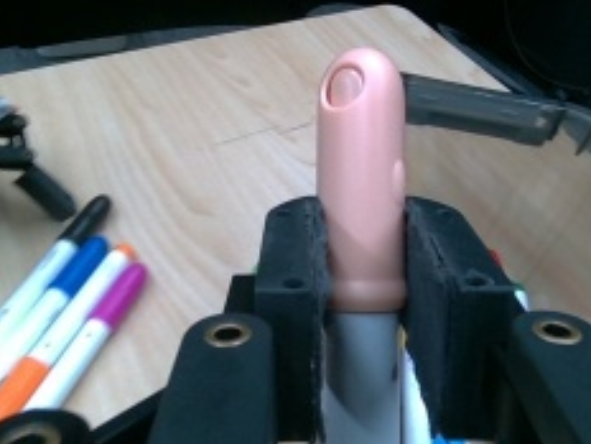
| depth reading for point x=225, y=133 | 45.8cm |
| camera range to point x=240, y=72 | 51.6cm |
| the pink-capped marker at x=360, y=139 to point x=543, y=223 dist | 28.9cm |
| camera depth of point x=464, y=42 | 168.1cm |
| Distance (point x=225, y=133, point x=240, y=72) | 8.8cm |
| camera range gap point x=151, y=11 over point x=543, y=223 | 93.4cm |
